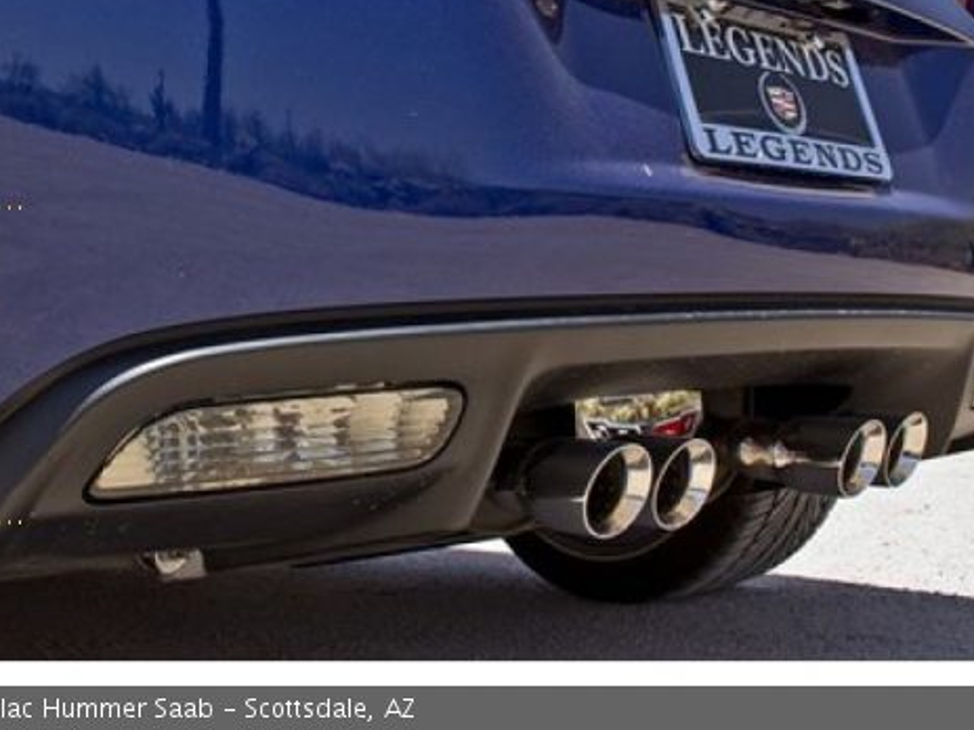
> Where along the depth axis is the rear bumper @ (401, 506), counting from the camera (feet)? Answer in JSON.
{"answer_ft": 7.3}
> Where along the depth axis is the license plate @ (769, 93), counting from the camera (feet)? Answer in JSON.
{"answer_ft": 8.1}
